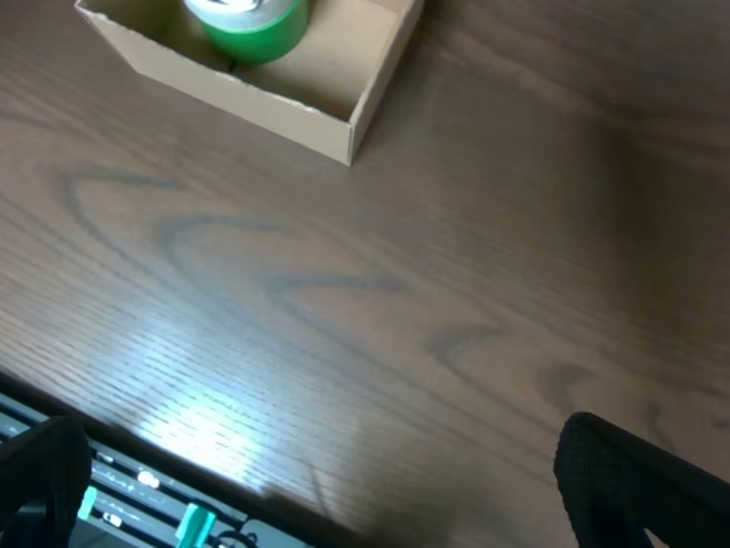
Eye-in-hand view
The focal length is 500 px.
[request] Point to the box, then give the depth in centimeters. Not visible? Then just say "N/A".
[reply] (362,119), 32.6 cm
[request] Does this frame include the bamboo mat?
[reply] No.
